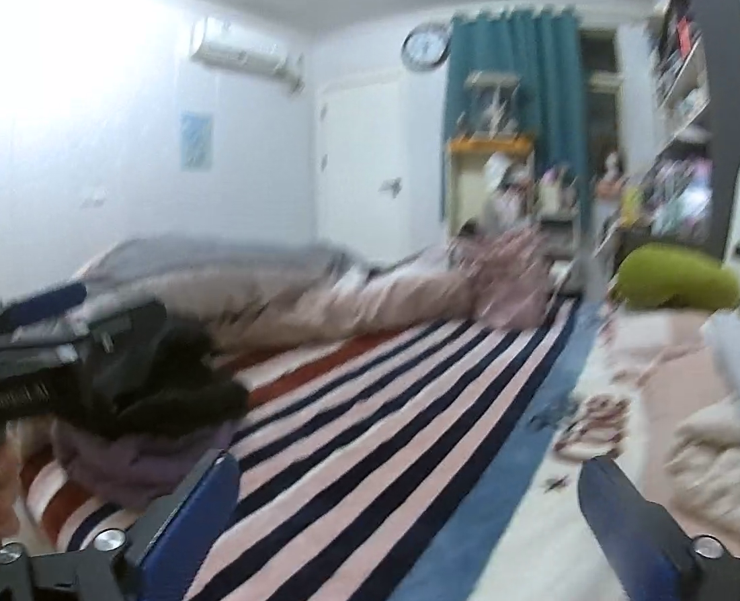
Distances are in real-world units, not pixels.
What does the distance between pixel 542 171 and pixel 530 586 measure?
290.2 cm

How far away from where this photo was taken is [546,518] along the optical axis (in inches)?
15.65

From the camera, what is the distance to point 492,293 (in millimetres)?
1107

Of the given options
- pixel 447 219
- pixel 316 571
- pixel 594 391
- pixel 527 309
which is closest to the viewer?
pixel 316 571

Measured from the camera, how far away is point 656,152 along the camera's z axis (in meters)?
2.330

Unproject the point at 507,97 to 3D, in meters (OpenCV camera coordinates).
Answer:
(0.963, -1.522, 2.657)

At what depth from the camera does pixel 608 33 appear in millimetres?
2299

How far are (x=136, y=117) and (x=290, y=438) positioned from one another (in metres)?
2.645

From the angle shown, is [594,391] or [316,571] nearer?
[316,571]

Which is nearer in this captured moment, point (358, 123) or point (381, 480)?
point (381, 480)

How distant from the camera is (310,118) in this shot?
12.246 feet

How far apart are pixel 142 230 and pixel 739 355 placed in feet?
9.633

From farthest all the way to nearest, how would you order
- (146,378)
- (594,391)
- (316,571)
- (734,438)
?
(594,391) > (146,378) > (316,571) > (734,438)

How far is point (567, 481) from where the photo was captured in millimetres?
458

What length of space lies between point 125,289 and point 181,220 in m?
2.320

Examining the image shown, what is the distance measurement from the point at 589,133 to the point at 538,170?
53.7 cm

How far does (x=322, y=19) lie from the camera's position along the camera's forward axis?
3088 mm

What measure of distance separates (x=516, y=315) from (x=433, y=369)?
0.359 meters

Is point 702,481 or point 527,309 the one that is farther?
point 527,309

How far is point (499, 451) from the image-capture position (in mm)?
552

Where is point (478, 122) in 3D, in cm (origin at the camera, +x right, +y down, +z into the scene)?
(78.6, -136.8, 285.5)

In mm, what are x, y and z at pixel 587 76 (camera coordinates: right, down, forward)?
(1601, -1772, 2509)

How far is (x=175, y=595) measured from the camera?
7.7 centimetres
